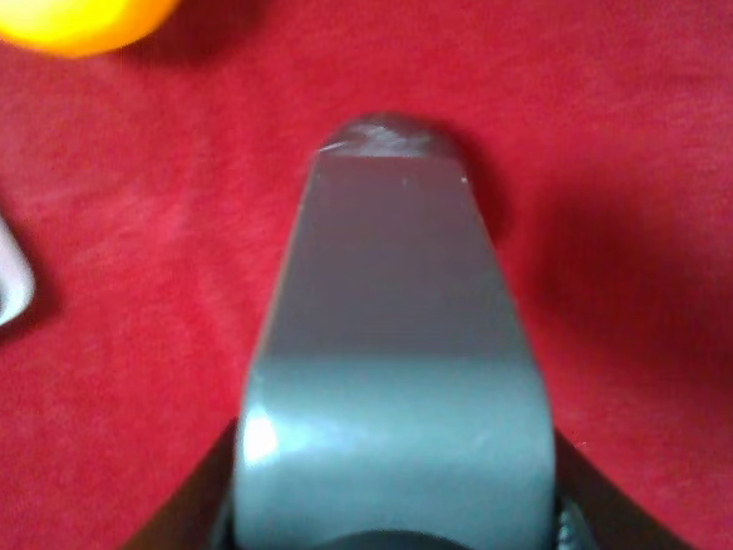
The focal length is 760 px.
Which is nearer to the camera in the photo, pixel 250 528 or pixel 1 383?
pixel 250 528

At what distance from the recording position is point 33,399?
1.081 feet

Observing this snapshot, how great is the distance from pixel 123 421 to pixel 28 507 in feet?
0.210

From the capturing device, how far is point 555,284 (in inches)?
12.07

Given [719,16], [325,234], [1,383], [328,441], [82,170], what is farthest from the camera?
[1,383]

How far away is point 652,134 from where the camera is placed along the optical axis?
0.944 feet

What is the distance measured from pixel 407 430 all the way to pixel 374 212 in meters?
0.055

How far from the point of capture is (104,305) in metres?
0.315

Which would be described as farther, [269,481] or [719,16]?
[719,16]

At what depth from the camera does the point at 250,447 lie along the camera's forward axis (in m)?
0.080

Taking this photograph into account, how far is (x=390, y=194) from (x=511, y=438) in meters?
0.066

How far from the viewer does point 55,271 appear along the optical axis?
1.022 feet

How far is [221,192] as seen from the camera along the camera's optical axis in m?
0.299

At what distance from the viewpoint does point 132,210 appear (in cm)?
30.3

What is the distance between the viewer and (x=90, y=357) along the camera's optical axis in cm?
32.3

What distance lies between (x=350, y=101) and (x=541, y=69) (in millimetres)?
71

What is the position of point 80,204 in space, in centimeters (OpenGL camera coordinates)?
(-11.2, 2.8, -30.3)

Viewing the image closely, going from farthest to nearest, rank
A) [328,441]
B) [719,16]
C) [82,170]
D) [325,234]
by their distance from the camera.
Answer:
1. [82,170]
2. [719,16]
3. [325,234]
4. [328,441]

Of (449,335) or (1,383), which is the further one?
(1,383)

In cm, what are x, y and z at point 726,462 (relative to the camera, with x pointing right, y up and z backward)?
(15.2, -8.0, -32.9)

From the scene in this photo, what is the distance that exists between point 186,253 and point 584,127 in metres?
0.162

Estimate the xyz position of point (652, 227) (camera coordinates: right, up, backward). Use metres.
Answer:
(0.111, 0.018, -0.299)
